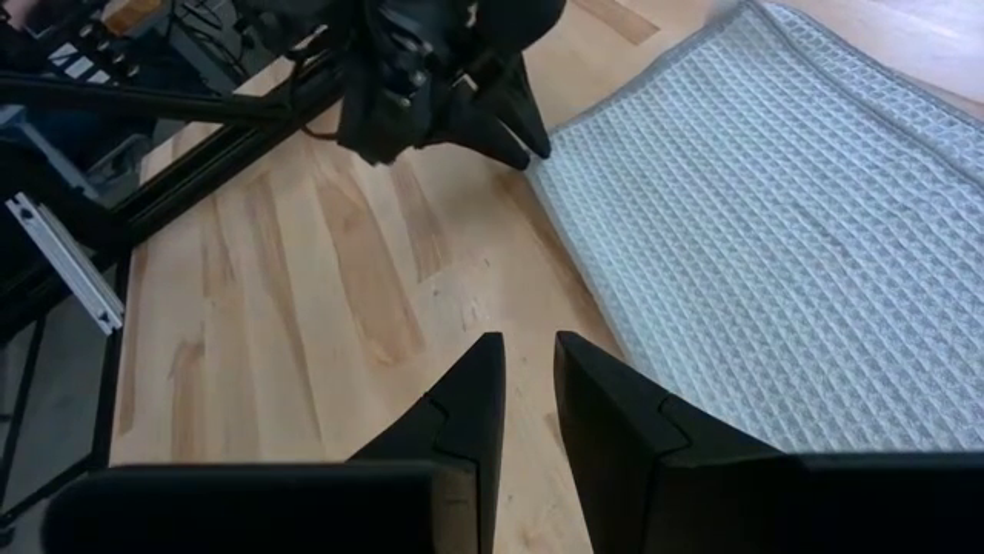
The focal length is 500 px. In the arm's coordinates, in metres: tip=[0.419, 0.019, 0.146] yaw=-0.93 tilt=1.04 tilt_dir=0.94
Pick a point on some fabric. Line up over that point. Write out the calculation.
Fabric: pixel (760, 191)
Going straight down, the gripper lands at: (669, 493)
Offset right in the image ≈ 0.078 m
Offset up in the image ≈ 0.148 m
Image right, in the arm's axes = (cos(yaw), sin(yaw)) = (cos(-0.93), sin(-0.93)) = (0.598, -0.802)
Image up, in the arm's axes = (-sin(yaw), cos(yaw)) = (0.802, 0.598)
Move = offset right × image right + offset up × image up = 0.078 × (0.598, -0.802) + 0.148 × (0.802, 0.598) = (0.165, 0.026) m
Goal = tip + move = (0.419, 0.019) + (0.165, 0.026) = (0.584, 0.045) m
Length of the move = √(0.165² + 0.026²) = 0.167 m
Lined up already (within 0.02 m)? 0.167 ≥ 0.02, so no
